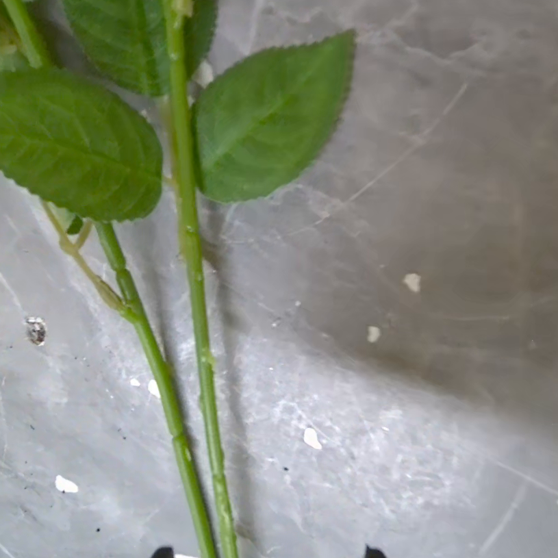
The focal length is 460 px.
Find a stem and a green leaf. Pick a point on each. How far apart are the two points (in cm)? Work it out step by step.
Stem: at (184, 148), depth ~ 12.9 cm
Green leaf: at (266, 111), depth ~ 12.6 cm
Gap in the image plane ~ 2.4 cm
Depth gap = 12.9 - 12.6 = 0.3 cm
Distance = sqrt(gap in the image plane**2 + depth gap**2) = sqrt(2.4**2 + 0.3**2) = 2.4 cm
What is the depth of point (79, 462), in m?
0.177
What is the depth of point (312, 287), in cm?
13.7
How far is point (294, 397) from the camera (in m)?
0.147
